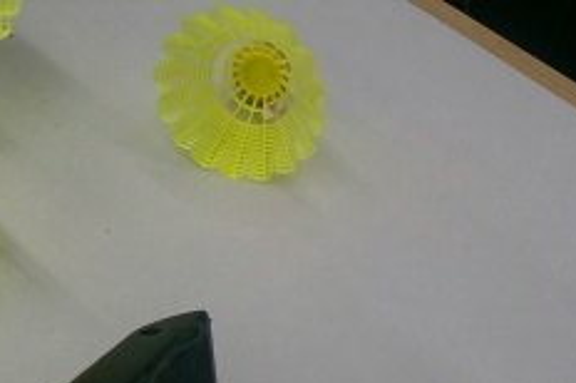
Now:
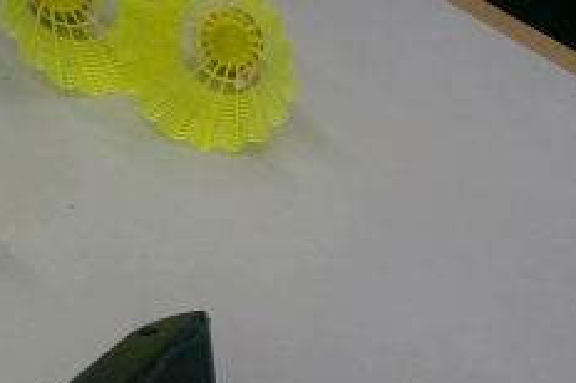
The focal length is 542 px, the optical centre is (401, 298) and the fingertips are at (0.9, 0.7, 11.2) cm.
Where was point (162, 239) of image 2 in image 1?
[192, 265]
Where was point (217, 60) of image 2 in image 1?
[245, 90]
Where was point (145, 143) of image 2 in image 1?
[176, 170]
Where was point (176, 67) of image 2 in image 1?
[208, 96]
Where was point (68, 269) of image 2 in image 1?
[104, 293]
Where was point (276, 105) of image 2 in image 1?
[303, 138]
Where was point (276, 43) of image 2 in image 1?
[307, 81]
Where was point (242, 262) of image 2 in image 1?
[266, 288]
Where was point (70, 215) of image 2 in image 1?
[106, 239]
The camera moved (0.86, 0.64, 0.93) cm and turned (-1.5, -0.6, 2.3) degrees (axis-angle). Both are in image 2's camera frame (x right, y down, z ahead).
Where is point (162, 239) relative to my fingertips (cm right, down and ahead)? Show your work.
Same point in image 1: (192, 265)
Lens distortion: small
Corrected for the turn = (192, 265) rotated by (1.5, 0.6, -2.3) degrees = (197, 259)
Disparity in x = 197 - 162 = 35 px
Pixels from centre = 197 - 401 = -204 px
Depth = (focal length × move right - pixels from centre × move ahead) / disparity = (542 × 0.86 - (-204) × 0.93) / 35 = (466.12 - (-189.72)) / 35 = 655.84 / 35 = 18.7 cm
Right of the camera = (x - centre x) × depth / focal length = (162 - 401) × 18.7 / 542 = -8.2 cm
Down from the camera = (y - centre y) × depth / focal length = (239 - 298) × 18.7 / 542 = -2.0 cm
From the fingertips = (right, down, depth) - fingertips = (-8.2, -2.0, 18.7) - (0.9, 0.7, 11.2) = (-9.1, -2.7, 7.5) cm
If I closed now, would that point be between the fingertips? no
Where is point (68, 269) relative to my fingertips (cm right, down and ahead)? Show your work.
Same point in image 1: (104, 293)
Lens distortion: small
Corrected for the turn = (104, 293) rotated by (1.5, 0.6, -2.3) degrees = (111, 291)
Disparity in x = 111 - 68 = 43 px
Pixels from centre = 111 - 401 = -290 px
Depth = (focal length × move right - pixels from centre × move ahead) / disparity = (542 × 0.86 - (-290) × 0.93) / 43 = (466.12 - (-269.7)) / 43 = 735.82 / 43 = 17.1 cm
Right of the camera = (x - centre x) × depth / focal length = (68 - 401) × 17.1 / 542 = -10.5 cm
Down from the camera = (y - centre y) × depth / focal length = (269 - 298) × 17.1 / 542 = -0.9 cm
From the fingertips = (right, down, depth) - fingertips = (-10.5, -0.9, 17.1) - (0.9, 0.7, 11.2) = (-11.4, -1.6, 5.9) cm
If I closed now, would that point be between the fingertips? no
